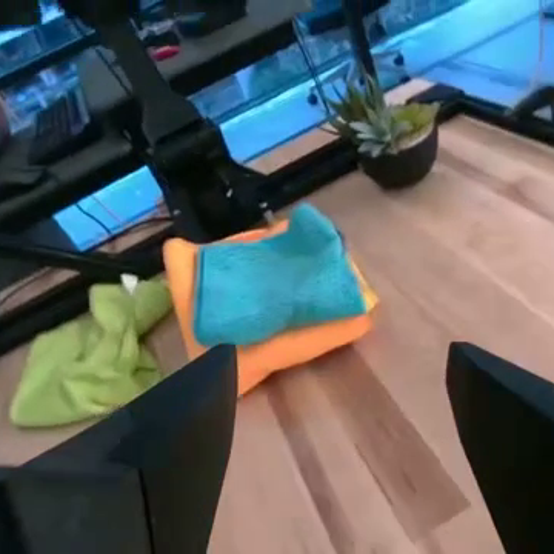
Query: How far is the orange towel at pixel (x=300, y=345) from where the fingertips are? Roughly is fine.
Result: around 308 mm
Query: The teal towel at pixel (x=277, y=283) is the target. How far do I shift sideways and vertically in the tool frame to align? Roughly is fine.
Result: 33 mm to the left / 104 mm down
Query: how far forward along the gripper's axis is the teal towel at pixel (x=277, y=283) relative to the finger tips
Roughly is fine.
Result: around 314 mm
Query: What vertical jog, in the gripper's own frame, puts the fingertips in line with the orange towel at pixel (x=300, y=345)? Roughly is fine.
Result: 142 mm down
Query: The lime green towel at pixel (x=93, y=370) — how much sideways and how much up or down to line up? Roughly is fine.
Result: 220 mm to the left / 204 mm down
